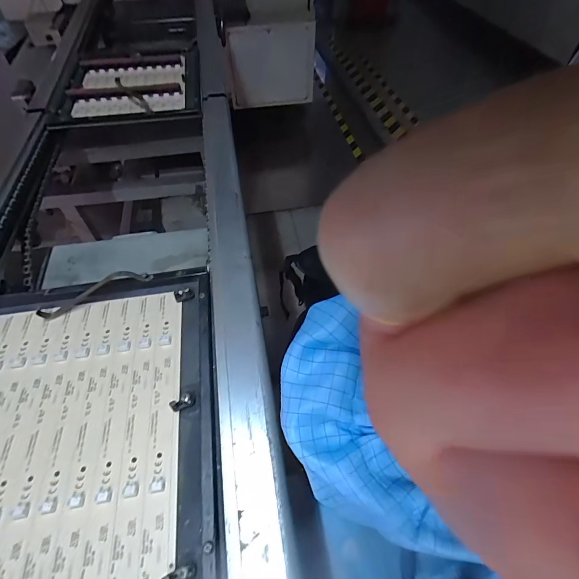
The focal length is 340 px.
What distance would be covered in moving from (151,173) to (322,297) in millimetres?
554

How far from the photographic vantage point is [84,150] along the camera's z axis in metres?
0.74

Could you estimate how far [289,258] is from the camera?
34.27 inches

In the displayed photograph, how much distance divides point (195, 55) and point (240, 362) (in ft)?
2.30

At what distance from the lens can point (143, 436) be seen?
0.29m

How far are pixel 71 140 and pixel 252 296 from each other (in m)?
0.62

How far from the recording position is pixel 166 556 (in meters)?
0.24

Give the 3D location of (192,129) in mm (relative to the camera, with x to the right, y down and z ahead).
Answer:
(-193, -320, 679)

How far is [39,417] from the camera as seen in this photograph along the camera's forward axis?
301 millimetres

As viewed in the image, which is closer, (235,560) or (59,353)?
(235,560)

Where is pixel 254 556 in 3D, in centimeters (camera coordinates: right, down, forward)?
(-2.4, 18.3, 23.4)

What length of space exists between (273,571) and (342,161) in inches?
67.13

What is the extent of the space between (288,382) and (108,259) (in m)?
0.52

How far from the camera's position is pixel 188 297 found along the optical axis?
1.235 feet

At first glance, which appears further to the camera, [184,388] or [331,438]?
[184,388]

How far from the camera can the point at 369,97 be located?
1828 millimetres

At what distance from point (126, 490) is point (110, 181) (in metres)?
0.83

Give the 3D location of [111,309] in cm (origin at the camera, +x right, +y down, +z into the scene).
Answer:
(-19.4, 2.2, 37.0)

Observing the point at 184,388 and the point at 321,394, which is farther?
the point at 184,388

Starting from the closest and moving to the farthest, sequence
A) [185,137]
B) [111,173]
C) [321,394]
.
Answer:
1. [321,394]
2. [185,137]
3. [111,173]

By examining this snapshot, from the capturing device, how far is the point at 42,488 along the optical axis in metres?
0.27

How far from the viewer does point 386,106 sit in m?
1.80

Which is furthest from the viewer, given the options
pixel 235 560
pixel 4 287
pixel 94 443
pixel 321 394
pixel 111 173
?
pixel 111 173
